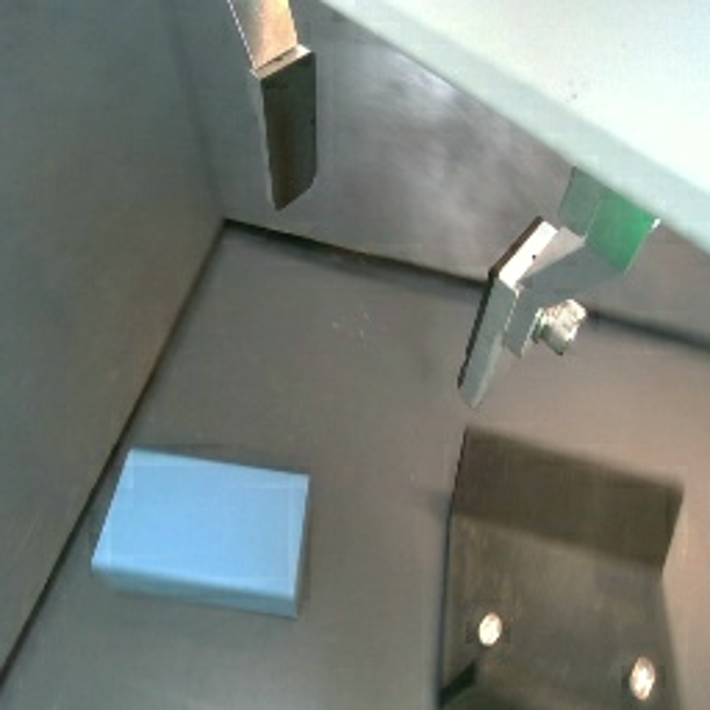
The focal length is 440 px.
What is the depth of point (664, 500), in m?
0.235
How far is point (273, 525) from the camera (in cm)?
22.1
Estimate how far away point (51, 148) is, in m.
0.263
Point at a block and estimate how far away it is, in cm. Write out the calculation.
Position in the image: (189, 528)
Edge pixels: (110, 516), (302, 546)
Apparent size = √((302 - 110)² + (546 - 516)²) = 194 px
Real size ≈ 9.9 cm
Depth = focal length × real size / apparent size = 440 × 9.9 / 194 = 22.5 cm
